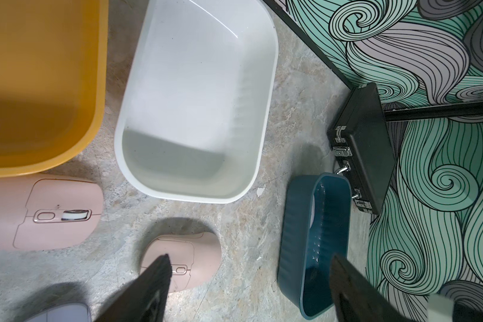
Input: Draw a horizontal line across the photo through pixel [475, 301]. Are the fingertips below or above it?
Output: The fingertips appear above pixel [475, 301] in the photo.
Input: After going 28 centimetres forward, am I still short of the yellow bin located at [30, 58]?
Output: nope
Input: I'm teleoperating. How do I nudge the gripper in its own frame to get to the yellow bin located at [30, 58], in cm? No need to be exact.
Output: Using the gripper's own axes, the move from the fingertips to the yellow bin located at [30, 58] is 19 centimetres to the left, 7 centimetres up and 12 centimetres forward.
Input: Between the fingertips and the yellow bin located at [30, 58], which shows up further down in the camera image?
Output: The fingertips are further down in the camera image.
